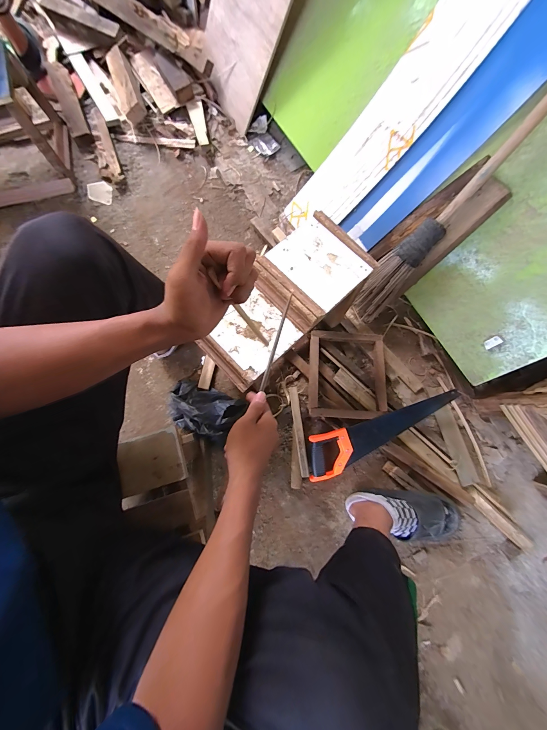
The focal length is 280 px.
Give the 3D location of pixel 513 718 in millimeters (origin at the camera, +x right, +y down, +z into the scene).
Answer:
(548, 805, 632)

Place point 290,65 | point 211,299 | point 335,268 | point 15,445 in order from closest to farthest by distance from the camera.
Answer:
point 211,299 → point 15,445 → point 335,268 → point 290,65

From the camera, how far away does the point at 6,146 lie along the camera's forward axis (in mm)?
988

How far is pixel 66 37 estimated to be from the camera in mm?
1034

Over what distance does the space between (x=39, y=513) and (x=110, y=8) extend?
156.8 centimetres

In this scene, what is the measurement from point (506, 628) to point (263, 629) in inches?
30.93

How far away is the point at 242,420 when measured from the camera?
0.400m

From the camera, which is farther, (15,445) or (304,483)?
(304,483)

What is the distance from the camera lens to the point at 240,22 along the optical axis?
33.85 inches

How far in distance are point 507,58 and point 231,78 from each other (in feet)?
2.641

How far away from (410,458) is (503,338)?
37.2 cm

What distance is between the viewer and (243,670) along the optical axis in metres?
0.278

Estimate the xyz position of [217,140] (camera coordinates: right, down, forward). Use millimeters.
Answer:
(-203, -812, 1003)

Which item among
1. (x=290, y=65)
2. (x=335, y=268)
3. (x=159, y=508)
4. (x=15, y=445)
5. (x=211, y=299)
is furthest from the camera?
(x=290, y=65)

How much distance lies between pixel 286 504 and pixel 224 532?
1.536 ft

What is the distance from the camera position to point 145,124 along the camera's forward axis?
1000mm

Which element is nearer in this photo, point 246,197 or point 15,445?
point 15,445

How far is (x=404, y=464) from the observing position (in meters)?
0.759

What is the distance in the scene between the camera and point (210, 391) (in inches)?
31.15

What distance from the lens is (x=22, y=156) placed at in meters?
0.981

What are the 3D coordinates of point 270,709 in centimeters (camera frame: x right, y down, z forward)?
(-0.3, 32.4, 26.1)

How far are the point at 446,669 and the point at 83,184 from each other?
175.4cm

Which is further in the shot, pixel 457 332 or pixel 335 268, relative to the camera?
pixel 457 332
